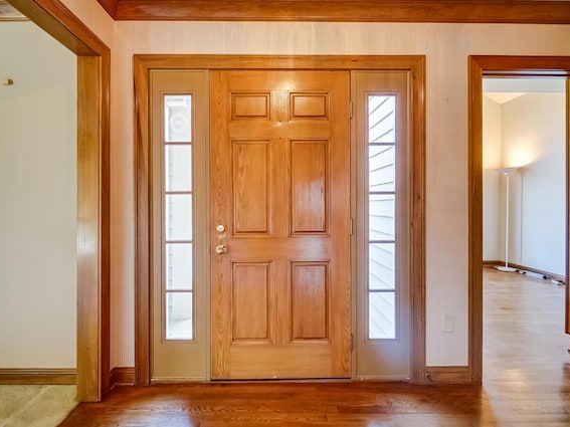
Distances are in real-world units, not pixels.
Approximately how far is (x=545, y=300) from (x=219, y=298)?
4.55 meters

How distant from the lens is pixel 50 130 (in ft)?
7.69

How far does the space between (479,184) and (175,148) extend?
2.25 metres

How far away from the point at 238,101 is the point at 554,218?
21.1 ft

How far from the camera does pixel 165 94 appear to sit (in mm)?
2377

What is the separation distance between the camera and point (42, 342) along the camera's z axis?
237 centimetres

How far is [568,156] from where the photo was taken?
115 inches

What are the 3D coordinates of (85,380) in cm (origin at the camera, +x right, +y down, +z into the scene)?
(-133, 111, 214)

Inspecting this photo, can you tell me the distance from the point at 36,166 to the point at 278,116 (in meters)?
1.81

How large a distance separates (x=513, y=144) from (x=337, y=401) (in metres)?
7.15

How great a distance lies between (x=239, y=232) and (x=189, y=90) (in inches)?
43.4

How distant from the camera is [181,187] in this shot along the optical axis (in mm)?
2393

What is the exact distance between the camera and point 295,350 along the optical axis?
7.84 ft

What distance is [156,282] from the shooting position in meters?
2.38

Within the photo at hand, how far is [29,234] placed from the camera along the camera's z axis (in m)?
2.35

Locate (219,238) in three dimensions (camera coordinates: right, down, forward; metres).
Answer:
(-0.48, 0.18, 2.38)

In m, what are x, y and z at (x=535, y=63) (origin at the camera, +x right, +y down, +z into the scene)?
(1.84, -1.10, 2.42)

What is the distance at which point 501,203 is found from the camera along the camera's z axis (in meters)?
7.30
